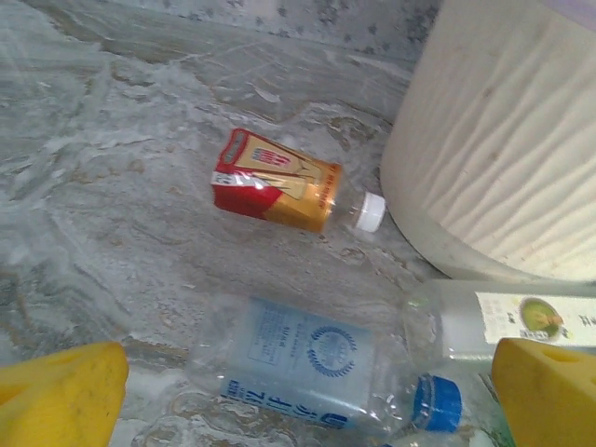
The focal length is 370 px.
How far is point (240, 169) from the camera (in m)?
0.263
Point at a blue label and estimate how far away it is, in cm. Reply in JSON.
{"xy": [298, 358], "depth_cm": 20.0}
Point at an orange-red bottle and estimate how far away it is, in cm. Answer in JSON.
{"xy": [274, 182], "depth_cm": 26.5}
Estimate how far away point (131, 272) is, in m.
0.268
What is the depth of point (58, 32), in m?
0.388
